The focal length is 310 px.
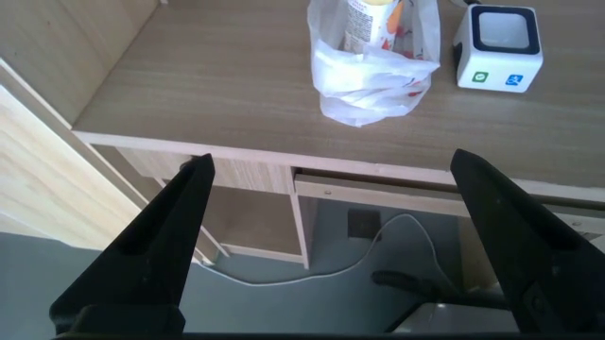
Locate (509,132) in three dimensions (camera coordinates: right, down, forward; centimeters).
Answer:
(27.5, -6.1, 41.0)

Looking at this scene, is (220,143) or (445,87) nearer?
(220,143)

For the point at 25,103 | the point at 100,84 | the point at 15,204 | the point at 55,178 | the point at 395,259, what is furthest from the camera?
the point at 395,259

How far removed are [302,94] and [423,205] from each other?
265 mm

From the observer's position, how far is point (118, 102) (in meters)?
0.467

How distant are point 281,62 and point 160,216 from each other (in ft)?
1.481

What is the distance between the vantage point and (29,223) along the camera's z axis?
2.832ft

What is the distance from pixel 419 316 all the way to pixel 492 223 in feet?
2.716

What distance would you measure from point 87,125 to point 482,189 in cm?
51.3

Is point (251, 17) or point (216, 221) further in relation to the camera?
point (216, 221)

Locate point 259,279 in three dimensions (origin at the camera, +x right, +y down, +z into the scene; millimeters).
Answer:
(-138, 326, 1005)

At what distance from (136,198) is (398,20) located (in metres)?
0.563

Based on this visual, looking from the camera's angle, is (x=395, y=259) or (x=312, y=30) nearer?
(x=312, y=30)

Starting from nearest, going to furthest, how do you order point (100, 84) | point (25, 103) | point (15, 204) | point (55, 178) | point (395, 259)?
point (25, 103)
point (100, 84)
point (55, 178)
point (15, 204)
point (395, 259)

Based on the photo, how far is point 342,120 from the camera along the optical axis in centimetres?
41.7

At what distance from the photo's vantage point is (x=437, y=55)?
0.399m

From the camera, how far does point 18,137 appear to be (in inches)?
17.81

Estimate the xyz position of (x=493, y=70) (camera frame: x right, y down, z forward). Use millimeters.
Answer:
(261, -148, 419)

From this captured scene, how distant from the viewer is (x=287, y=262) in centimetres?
102.7

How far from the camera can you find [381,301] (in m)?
0.947

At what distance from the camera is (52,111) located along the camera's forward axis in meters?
0.418

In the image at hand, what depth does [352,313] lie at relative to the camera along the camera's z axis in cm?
93.6

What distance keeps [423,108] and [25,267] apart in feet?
4.717
